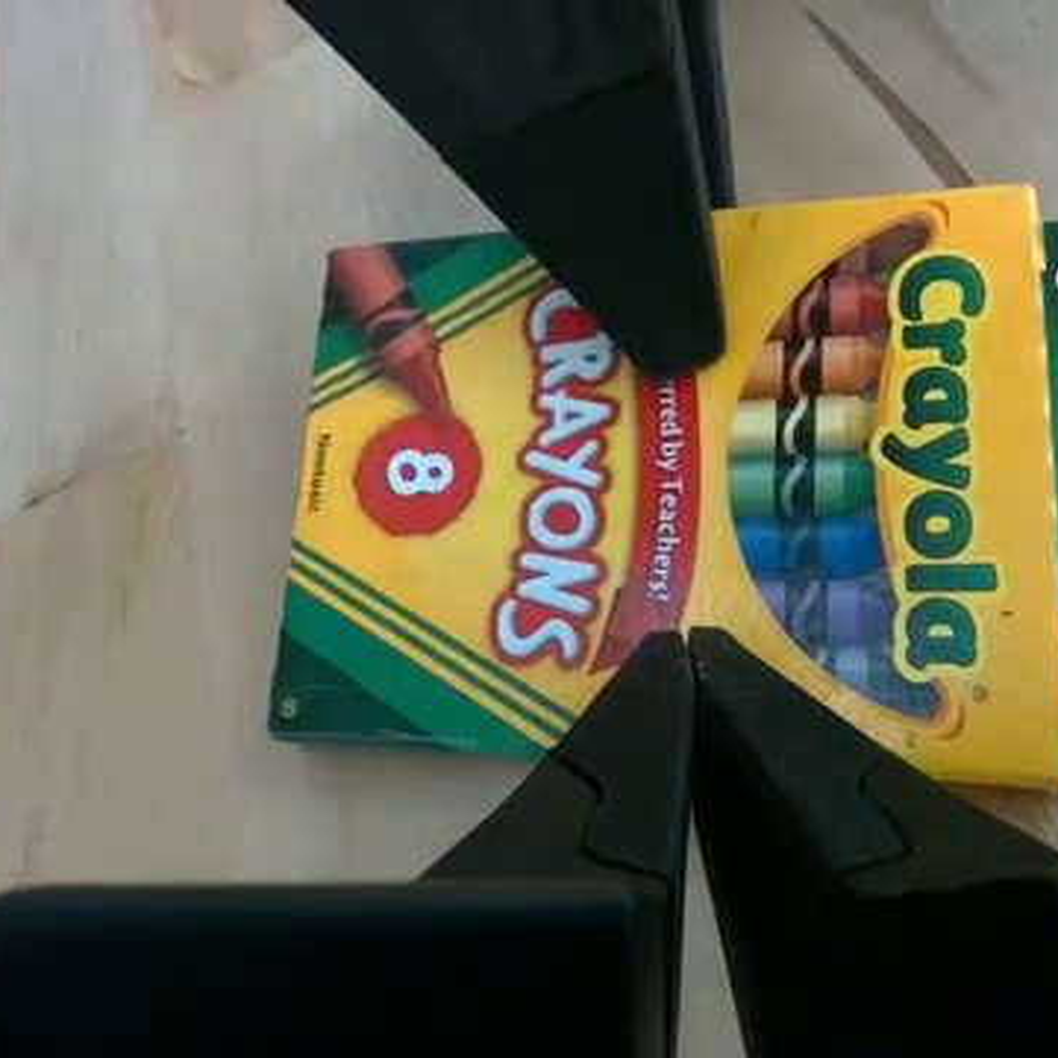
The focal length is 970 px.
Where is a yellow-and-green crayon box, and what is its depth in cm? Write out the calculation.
Location: (565, 504)
Edge pixels: (301, 487), (1053, 487)
Apparent size = 1053 - 301 = 752 px
Real size ≈ 8.8 cm
Distance = focal length * real size / apparent size = 970 * 8.8 / 752 = 11.4 cm
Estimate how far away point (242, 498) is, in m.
0.14
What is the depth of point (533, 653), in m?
0.11
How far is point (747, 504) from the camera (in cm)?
10.6
